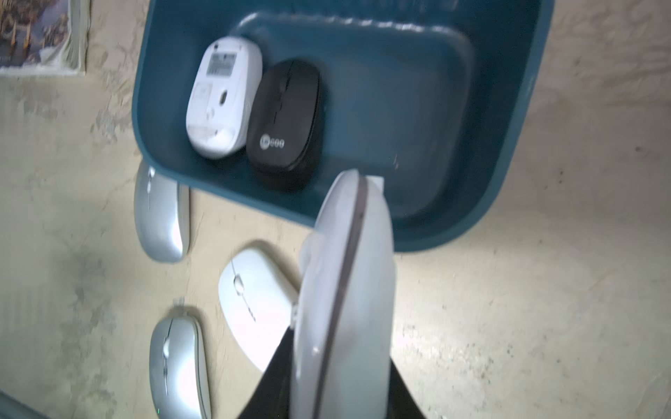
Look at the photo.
the spot at (370,97) to the spot at (456,307) straight line (cm) ... 16
range to the spot at (482,381) (cm) ... 17
the spot at (462,223) camera distance (cm) ... 12
true distance the spot at (462,223) to the spot at (116,389) (cm) ... 40
depth at the spot at (274,140) (cm) ... 18
direct distance the spot at (482,381)–the spot at (274,140) (cm) ... 22
the spot at (116,389) camera range (cm) ... 27
